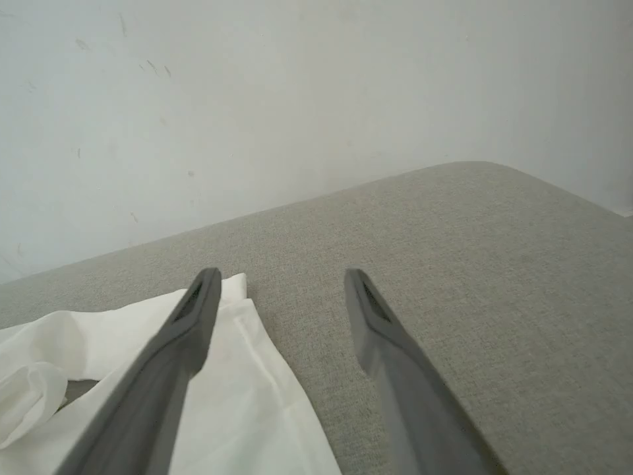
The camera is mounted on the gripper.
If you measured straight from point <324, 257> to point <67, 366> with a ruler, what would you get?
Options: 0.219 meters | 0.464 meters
0.219 meters
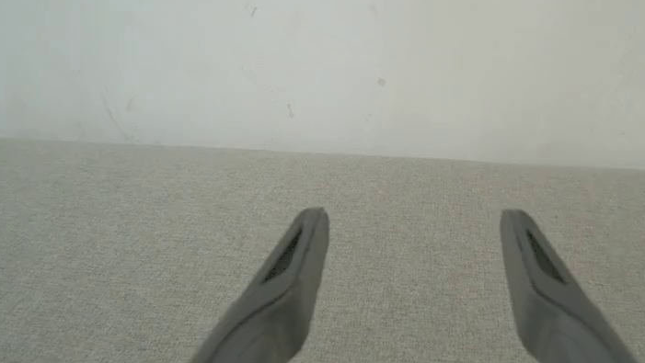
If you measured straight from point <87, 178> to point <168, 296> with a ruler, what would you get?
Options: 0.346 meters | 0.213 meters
0.213 meters
